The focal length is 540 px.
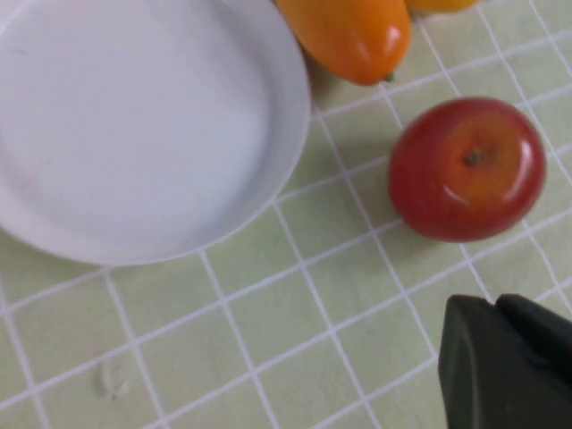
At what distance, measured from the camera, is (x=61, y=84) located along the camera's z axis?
0.976 feet

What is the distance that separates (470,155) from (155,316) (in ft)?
0.574

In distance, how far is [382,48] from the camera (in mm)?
285

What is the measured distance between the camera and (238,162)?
1.010 feet

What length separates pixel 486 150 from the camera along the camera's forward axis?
26.1 centimetres

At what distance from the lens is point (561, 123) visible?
36.9 centimetres

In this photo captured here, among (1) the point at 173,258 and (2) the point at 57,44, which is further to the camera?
(2) the point at 57,44

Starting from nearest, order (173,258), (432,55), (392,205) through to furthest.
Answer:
(173,258) → (392,205) → (432,55)

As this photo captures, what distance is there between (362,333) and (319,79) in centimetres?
15.6

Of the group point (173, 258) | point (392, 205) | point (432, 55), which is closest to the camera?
point (173, 258)

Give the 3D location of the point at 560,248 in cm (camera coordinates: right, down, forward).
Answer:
(17.3, 1.4, 34.1)

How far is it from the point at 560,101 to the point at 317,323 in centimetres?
23.4

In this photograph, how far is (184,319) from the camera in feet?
0.918

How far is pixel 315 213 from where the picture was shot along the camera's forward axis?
12.24 inches

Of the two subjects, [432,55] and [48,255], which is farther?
[432,55]

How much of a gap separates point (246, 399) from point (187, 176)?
12.3 cm

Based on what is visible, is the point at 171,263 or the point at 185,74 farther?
the point at 185,74

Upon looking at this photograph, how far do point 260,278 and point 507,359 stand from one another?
0.216 m

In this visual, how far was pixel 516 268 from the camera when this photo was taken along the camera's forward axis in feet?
1.085

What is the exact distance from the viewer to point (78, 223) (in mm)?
279

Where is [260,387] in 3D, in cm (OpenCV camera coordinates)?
(-1.1, 8.3, 27.9)

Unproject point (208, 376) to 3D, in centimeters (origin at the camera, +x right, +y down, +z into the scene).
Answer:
(-3.8, 7.6, 27.5)

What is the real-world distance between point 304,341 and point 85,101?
17.6 centimetres
